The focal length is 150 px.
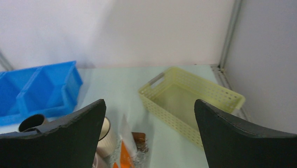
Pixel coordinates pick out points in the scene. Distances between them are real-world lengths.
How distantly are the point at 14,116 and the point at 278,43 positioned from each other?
34.17 inches

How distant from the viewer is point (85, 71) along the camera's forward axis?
78.6 cm

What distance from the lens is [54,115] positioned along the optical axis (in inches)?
21.80

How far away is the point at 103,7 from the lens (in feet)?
2.104

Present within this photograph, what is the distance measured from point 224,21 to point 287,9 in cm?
27.8

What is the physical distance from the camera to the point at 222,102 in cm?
53.0

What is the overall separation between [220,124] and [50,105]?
2.309 feet

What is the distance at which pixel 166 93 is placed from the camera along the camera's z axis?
1.997 feet

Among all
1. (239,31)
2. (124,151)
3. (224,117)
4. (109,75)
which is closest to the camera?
(224,117)

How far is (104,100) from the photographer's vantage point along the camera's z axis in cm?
61.4

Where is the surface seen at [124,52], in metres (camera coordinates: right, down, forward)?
(-0.132, -0.166, 0.779)

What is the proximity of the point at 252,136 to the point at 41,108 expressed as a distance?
71.7 centimetres

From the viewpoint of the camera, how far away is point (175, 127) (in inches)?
18.36

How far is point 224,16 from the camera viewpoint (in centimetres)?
63.4

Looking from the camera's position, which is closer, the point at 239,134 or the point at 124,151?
the point at 239,134

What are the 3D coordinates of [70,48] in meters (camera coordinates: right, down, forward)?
(-0.411, -0.189, 0.781)
